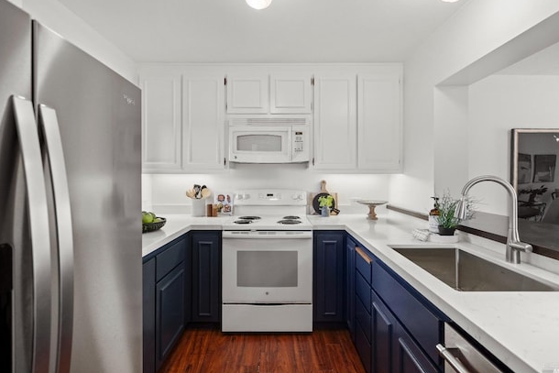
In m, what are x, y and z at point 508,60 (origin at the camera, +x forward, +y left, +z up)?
(1.84, -1.39, 0.76)

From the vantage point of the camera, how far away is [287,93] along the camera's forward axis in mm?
2906

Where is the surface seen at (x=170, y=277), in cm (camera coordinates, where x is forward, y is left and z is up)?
(211, 74, -62)

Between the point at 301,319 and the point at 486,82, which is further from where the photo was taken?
the point at 486,82

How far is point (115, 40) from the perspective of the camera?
247 cm

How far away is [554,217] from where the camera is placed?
2.68 m

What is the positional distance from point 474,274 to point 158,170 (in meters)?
2.59

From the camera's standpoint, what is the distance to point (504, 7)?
1.60 m

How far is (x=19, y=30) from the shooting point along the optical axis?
0.59 metres

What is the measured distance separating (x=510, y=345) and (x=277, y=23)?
2.16 metres

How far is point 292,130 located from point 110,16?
1631 mm

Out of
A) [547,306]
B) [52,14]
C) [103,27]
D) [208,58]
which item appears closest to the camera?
[547,306]

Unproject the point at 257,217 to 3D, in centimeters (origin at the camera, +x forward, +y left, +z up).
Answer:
(295, 21, -30)

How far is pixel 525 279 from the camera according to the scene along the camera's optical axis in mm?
1279

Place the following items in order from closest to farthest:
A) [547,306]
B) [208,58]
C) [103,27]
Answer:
[547,306] < [103,27] < [208,58]

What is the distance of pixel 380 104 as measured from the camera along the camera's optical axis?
2.91m

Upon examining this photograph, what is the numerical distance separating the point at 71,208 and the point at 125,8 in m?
1.81

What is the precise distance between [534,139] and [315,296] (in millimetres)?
2776

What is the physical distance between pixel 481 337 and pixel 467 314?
88 millimetres

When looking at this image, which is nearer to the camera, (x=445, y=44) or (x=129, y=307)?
(x=129, y=307)

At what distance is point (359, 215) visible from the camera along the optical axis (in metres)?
3.12

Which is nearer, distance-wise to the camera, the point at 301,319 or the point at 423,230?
the point at 423,230

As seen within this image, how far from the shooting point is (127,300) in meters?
1.02
